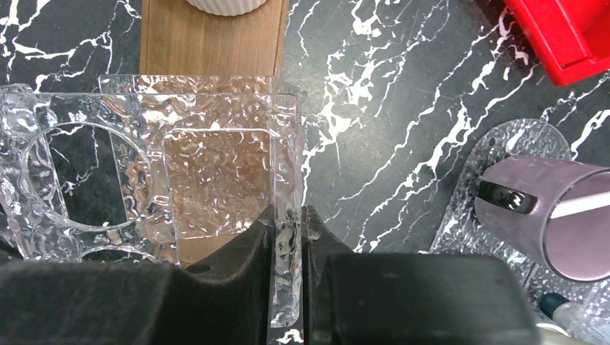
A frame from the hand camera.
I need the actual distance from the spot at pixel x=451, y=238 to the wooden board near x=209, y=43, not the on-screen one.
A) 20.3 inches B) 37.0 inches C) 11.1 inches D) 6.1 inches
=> C) 11.1 inches
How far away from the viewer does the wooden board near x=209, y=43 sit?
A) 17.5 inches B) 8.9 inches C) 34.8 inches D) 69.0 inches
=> B) 8.9 inches
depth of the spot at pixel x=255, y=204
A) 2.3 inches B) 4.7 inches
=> B) 4.7 inches
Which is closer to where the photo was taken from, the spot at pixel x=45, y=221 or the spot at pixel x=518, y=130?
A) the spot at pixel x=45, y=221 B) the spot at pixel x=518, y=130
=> A) the spot at pixel x=45, y=221
